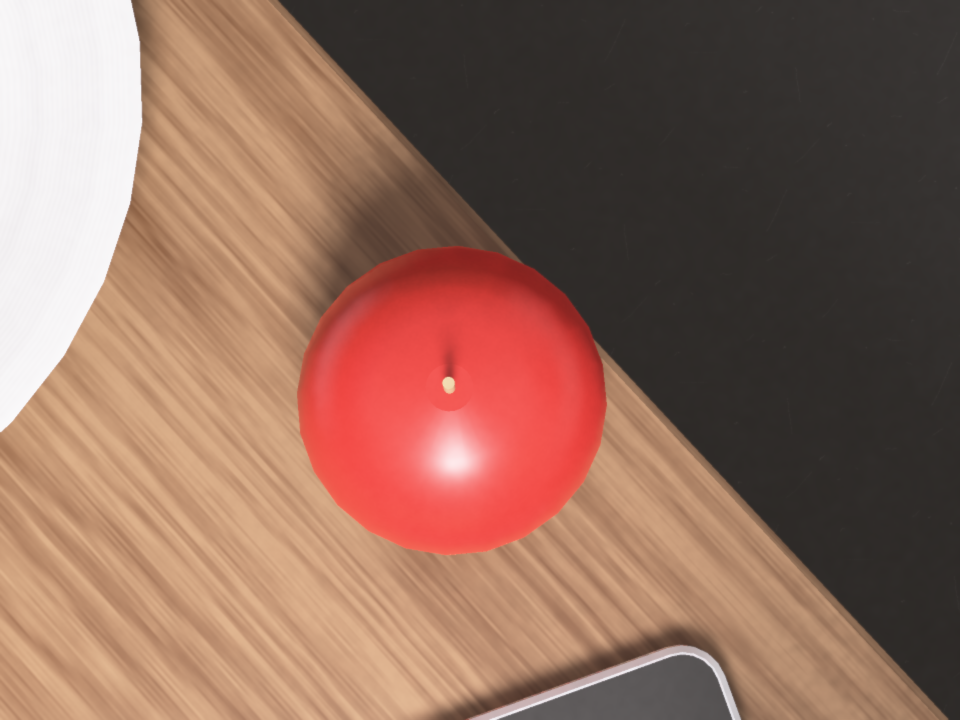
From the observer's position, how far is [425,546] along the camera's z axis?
1.386ft

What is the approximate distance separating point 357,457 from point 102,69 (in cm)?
12.1

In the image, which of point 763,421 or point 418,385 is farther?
point 763,421

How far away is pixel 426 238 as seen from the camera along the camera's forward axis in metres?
0.47

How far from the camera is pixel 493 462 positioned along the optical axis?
405 mm

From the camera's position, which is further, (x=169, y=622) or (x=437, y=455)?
(x=169, y=622)

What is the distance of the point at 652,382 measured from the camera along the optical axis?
4.517 ft

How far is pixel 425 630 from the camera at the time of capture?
0.46 metres

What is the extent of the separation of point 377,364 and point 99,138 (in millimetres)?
100

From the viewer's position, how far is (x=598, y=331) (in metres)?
1.38

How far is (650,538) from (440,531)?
7.1 cm

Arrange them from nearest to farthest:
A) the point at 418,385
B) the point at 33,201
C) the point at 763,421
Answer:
1. the point at 418,385
2. the point at 33,201
3. the point at 763,421

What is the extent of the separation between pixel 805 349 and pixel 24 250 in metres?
0.98

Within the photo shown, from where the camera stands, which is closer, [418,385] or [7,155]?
[418,385]

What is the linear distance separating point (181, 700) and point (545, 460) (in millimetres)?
117

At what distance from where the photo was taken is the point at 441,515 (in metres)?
0.41

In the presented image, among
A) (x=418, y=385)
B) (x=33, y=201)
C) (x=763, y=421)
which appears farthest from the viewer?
(x=763, y=421)

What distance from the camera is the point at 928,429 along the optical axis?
137.3cm

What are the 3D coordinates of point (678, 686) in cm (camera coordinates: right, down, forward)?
(4.7, 7.8, 45.2)

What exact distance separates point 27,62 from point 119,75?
0.093 feet

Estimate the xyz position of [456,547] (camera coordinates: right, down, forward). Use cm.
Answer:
(-0.5, 4.2, 42.1)

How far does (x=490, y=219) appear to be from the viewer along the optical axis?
1.39 metres

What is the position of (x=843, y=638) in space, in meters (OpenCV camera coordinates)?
(0.088, 0.068, 0.461)
